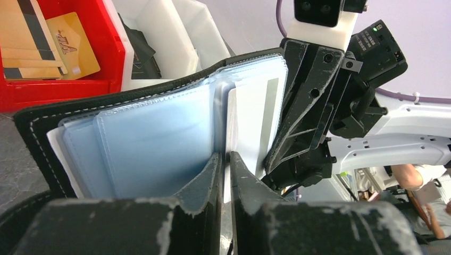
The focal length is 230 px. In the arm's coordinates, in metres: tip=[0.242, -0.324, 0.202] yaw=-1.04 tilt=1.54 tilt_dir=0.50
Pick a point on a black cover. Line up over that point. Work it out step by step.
Black cover: pixel (36, 119)
Where the gripper would land: (226, 156)
Gap right in the image ≈ -0.096 m
Gap up in the image ≈ -0.013 m, ignoring height (the point only appears above the landing spot because of the viewpoint)
Image right, in the arm's axes = (cos(yaw), sin(yaw)) = (cos(-1.04), sin(-1.04)) = (0.506, -0.862)
Image up, in the arm's axes = (-sin(yaw), cos(yaw)) = (0.862, 0.506)
Move = gap right * image right + gap up * image up = -0.096 * (0.506, -0.862) + (-0.013) * (0.862, 0.506) = (-0.060, 0.076) m
Goal = tip + move = (0.242, -0.324) + (-0.060, 0.076) = (0.182, -0.248) m
Length of the move = sqrt((-0.060)^2 + 0.076^2) = 0.097 m
Lined up to begin with (within 0.02 m)? 0.097 >= 0.02, so no
